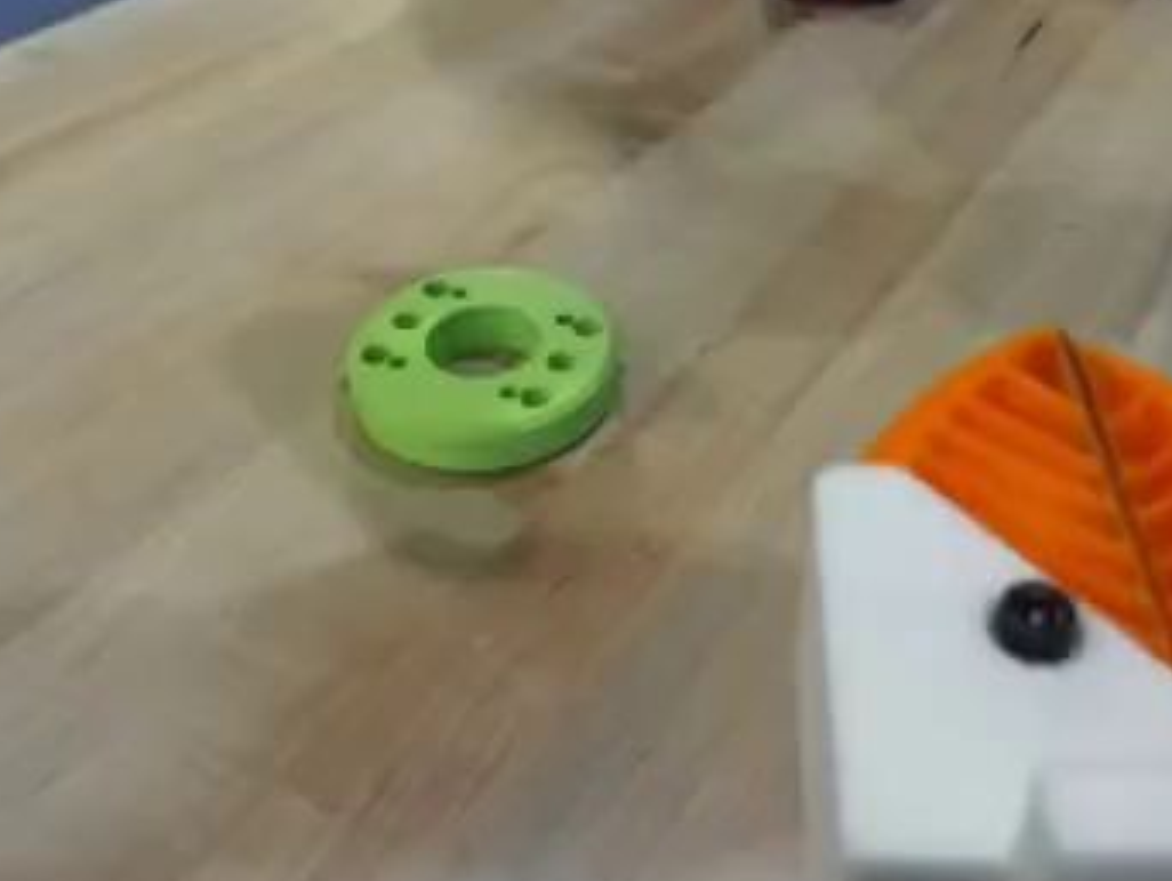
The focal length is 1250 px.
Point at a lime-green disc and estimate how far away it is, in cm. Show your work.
Pixel: (481, 351)
Opposite edges: (344, 370), (618, 370)
Apparent size = 618 - 344 = 274 px
Actual size ≈ 8.8 cm
Depth = focal length · actual size / apparent size = 1250 · 8.8 / 274 = 40.1 cm
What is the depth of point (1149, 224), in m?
0.534
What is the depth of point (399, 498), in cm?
38.7
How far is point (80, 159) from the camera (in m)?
0.532
